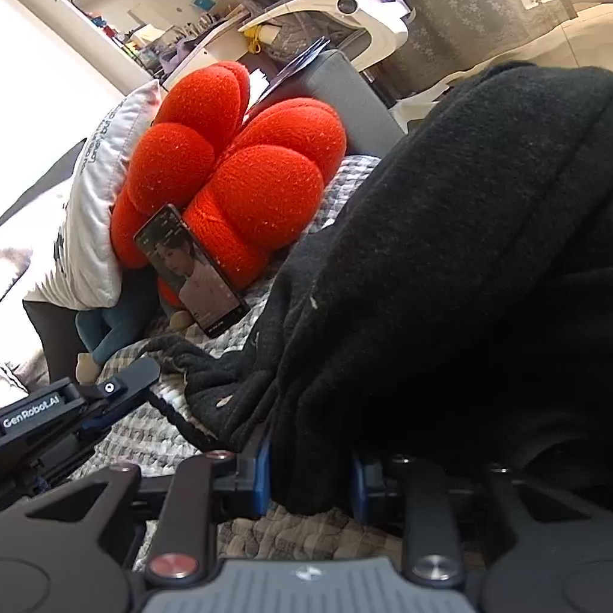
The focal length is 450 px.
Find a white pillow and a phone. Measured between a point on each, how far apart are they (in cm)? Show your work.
White pillow: at (82, 279), depth ≈ 62.8 cm
Phone: at (166, 238), depth ≈ 51.2 cm
Gap across the image ≈ 17.9 cm
Depth gap = 62.8 - 51.2 = 11.6 cm
Straight-line distance = √(gap across the image² + depth gap²) = √(17.9² + 11.6²) = 21.3 cm
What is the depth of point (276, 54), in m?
1.237
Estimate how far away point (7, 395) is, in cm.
72.9
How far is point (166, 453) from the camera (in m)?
0.457
